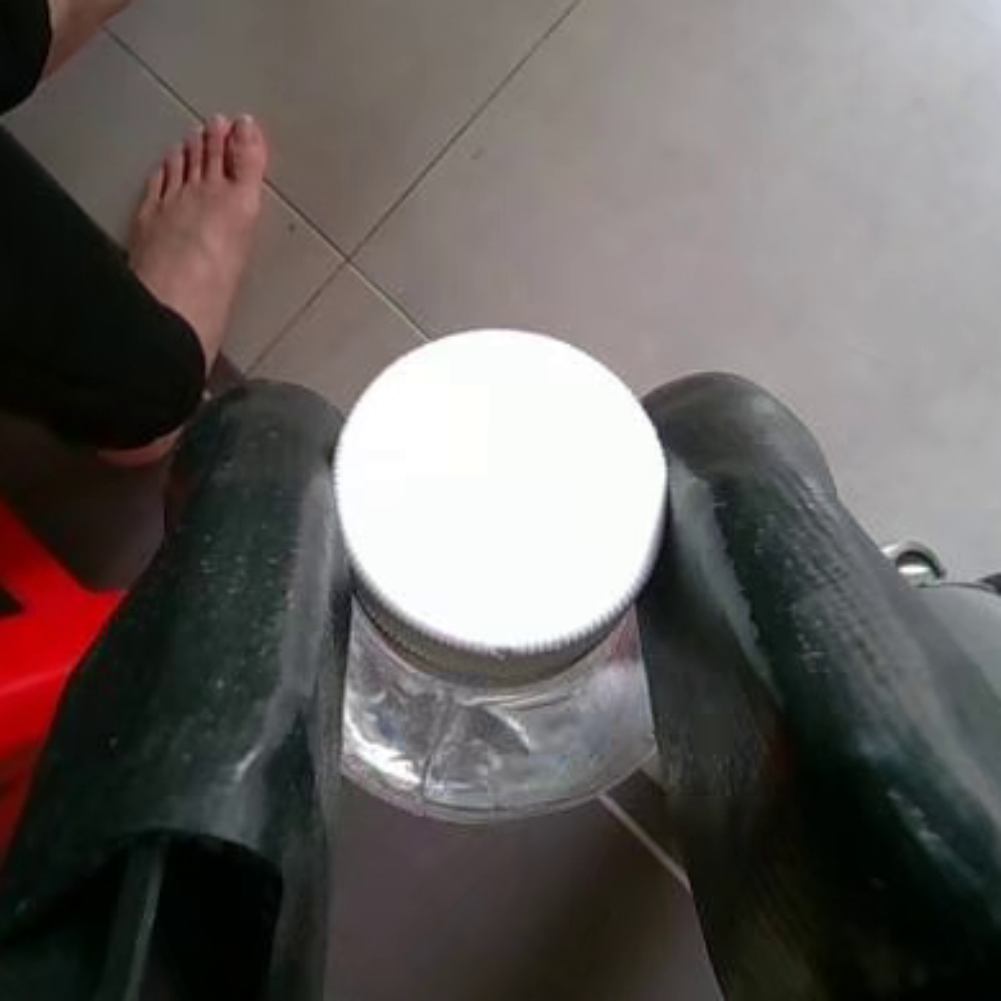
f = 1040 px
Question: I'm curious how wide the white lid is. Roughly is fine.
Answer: 26 millimetres.

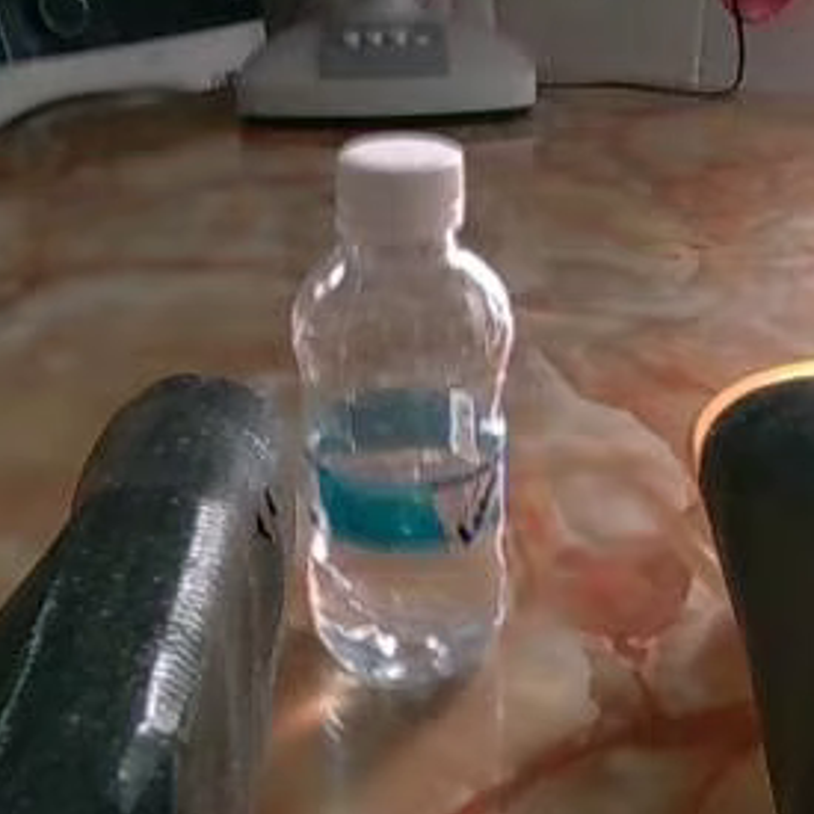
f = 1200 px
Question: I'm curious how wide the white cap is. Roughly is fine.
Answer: 28 millimetres.

